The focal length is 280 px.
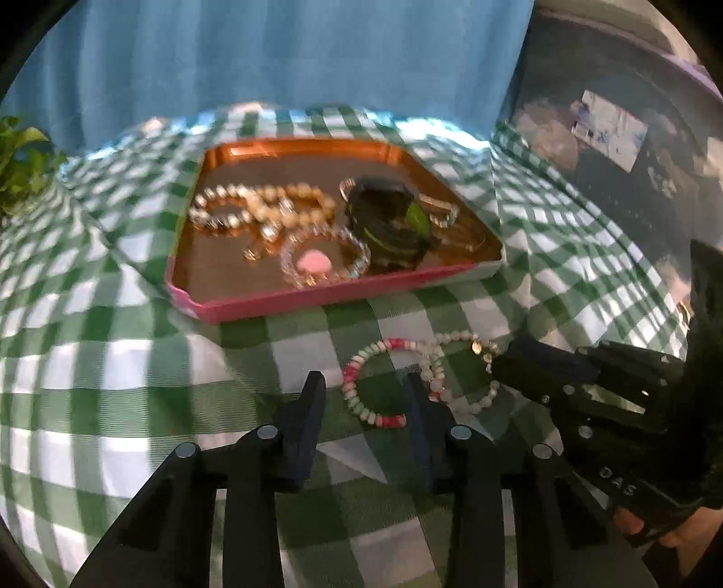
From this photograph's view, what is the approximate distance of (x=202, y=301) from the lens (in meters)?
0.148

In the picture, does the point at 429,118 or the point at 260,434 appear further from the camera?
the point at 429,118

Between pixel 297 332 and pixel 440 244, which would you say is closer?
pixel 297 332

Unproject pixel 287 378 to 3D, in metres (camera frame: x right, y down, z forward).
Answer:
(-0.036, 0.036, 0.129)

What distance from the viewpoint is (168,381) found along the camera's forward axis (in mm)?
112

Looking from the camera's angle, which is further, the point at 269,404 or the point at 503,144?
the point at 503,144

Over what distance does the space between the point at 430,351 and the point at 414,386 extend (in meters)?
0.050

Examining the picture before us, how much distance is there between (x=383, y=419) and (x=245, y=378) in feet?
0.228

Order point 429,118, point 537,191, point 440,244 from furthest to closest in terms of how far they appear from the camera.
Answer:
point 429,118 > point 537,191 > point 440,244

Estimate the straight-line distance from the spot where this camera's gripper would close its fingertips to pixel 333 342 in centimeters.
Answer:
2.7

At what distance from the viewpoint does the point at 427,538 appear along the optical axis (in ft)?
0.292

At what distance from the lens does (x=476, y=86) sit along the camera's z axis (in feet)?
1.316

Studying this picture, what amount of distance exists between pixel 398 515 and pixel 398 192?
0.205m

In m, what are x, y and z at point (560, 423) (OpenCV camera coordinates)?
(0.090, 0.053, 0.094)

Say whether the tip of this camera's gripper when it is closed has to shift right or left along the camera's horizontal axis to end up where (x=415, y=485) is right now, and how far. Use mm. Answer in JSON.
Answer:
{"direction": "right", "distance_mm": 24}

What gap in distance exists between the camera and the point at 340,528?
0.089 meters

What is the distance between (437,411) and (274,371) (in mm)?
80

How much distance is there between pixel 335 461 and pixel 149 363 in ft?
0.356

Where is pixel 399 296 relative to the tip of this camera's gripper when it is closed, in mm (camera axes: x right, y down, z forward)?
(23, -40, 44)

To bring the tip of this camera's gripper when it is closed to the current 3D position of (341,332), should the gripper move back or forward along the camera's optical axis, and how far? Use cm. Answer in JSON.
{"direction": "forward", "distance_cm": 2.0}

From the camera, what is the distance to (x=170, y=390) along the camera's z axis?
0.360 ft

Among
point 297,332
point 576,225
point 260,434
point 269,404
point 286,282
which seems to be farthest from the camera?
point 576,225

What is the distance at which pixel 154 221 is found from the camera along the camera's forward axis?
0.174 meters

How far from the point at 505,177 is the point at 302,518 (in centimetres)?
52.3

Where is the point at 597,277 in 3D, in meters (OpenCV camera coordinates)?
(0.297, -0.035, 0.258)

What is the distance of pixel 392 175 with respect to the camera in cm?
30.2

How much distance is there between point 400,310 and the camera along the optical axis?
0.549 feet
